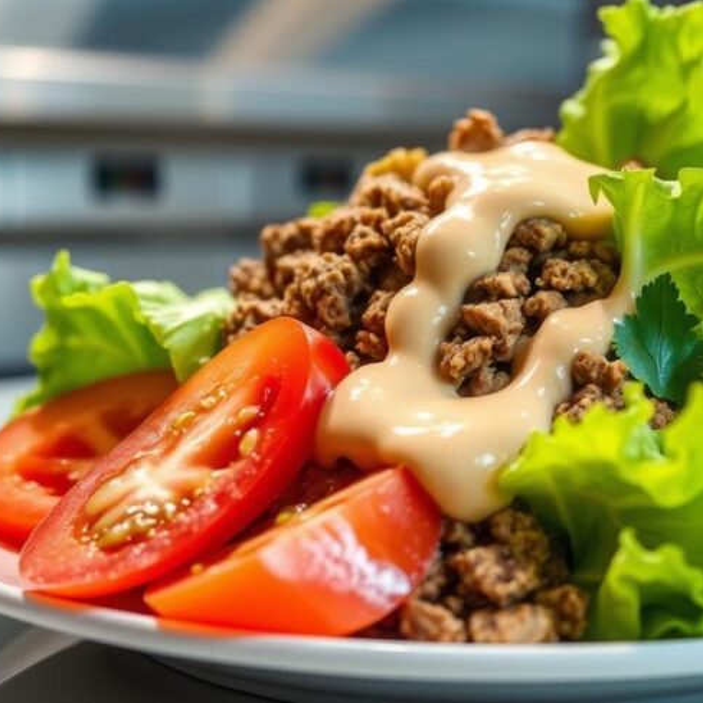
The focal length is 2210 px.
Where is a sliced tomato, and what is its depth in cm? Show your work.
Location: (189, 466)
Edges: (42, 589), (330, 345)
Apparent size = √((330 − 42)² + (589 − 345)²) = 377 px
Real size ≈ 7.3 cm
Distance from the camera = focal length × real size ÷ apparent size = 2210 × 7.3 ÷ 377 = 42.8 cm
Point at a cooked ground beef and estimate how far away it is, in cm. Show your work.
Location: (470, 357)
Edges: (381, 159), (536, 641)
Apparent size = √((536 − 381)² + (641 − 159)²) = 506 px
Real size ≈ 10.4 cm
Distance from the camera = focal length × real size ÷ apparent size = 2210 × 10.4 ÷ 506 = 45.4 cm
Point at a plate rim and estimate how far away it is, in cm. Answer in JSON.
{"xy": [533, 653], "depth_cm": 36.3}
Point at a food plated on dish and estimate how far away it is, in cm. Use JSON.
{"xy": [546, 395], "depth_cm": 42.9}
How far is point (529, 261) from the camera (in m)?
0.458
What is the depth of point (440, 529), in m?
0.408
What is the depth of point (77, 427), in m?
0.518
